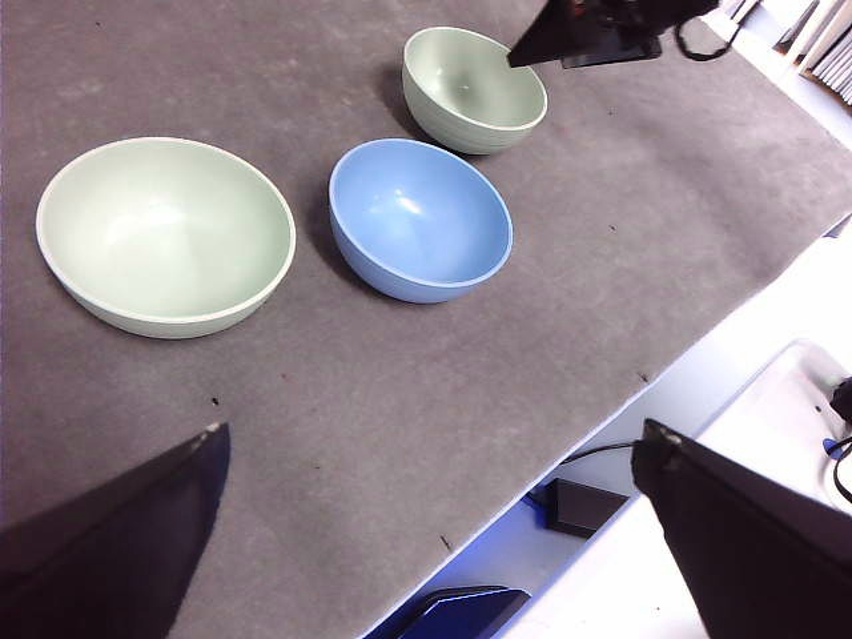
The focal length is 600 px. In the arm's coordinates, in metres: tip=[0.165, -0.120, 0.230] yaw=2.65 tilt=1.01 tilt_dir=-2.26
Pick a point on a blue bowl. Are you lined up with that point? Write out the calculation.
Blue bowl: pixel (421, 225)
Spot straight below the gripper: (302, 626)
Gap right in the image ~ 0.056 m
Gap up in the image ~ 0.290 m
Image right, in the arm's axes = (cos(yaw), sin(yaw)) = (cos(2.65), sin(2.65)) = (-0.882, 0.472)
Image up, in the arm's axes = (-sin(yaw), cos(yaw)) = (-0.472, -0.882)
Move = gap right * image right + gap up * image up = 0.056 * (-0.882, 0.472) + 0.290 * (-0.472, -0.882) = (-0.186, -0.229) m
Goal = tip + move = (0.165, -0.120) + (-0.186, -0.229) = (-0.021, -0.349) m
Length of the move = sqrt((-0.186)**2 + (-0.229)**2) = 0.295 m
Lined up (within 0.02 m)? 0.295 >= 0.02, so no
